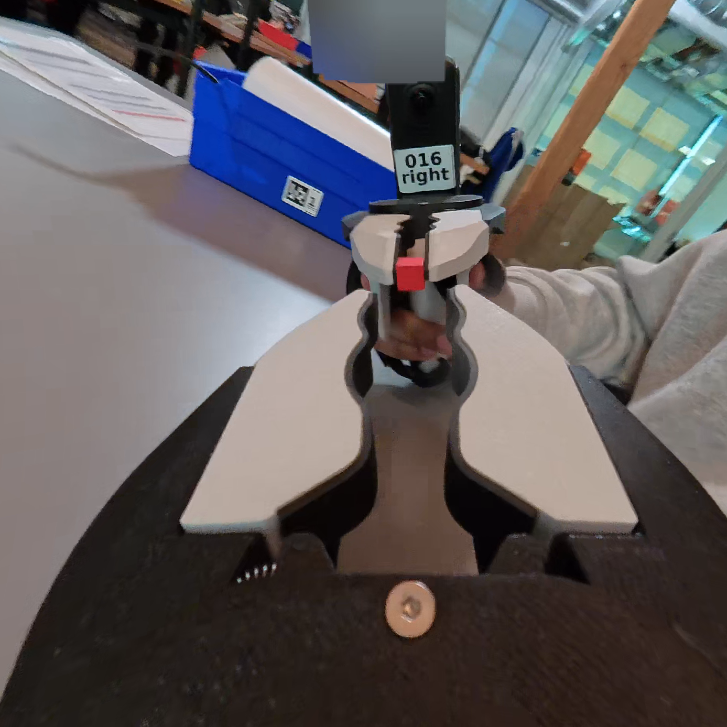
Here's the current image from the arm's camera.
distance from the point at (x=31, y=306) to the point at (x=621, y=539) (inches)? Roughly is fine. 11
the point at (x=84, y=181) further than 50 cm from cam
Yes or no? no
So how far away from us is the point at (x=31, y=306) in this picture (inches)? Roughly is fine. 9
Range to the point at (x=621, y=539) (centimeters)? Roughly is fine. 6
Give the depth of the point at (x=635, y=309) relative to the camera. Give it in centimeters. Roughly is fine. 36
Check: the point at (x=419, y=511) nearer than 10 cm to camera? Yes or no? no
